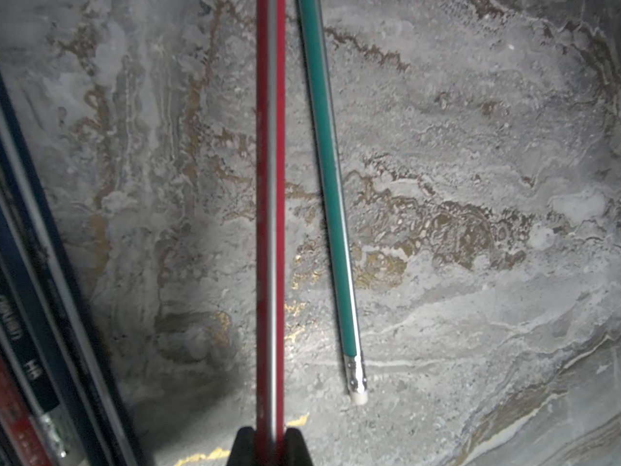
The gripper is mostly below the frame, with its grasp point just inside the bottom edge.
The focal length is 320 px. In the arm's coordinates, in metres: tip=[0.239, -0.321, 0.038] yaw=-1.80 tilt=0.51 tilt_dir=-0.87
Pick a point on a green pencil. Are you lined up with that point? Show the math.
Green pencil: at (343, 297)
Spot straight below the gripper: (273, 451)
Offset right in the image: about 0.035 m
Offset up in the image: about 0.038 m
Image right, in the arm's axes = (cos(yaw), sin(yaw)) = (cos(-1.80), sin(-1.80)) = (-0.227, -0.974)
Image up, in the arm's axes = (-sin(yaw), cos(yaw)) = (0.974, -0.227)
Move = offset right * image right + offset up * image up = 0.035 * (-0.227, -0.974) + 0.038 * (0.974, -0.227) = (0.029, -0.043) m
Goal = tip + move = (0.239, -0.321) + (0.029, -0.043) = (0.268, -0.364) m
Distance to move = sqrt(0.029^2 + (-0.043)^2) = 0.052 m
Lined up (within 0.02 m)? 0.052 >= 0.02, so no
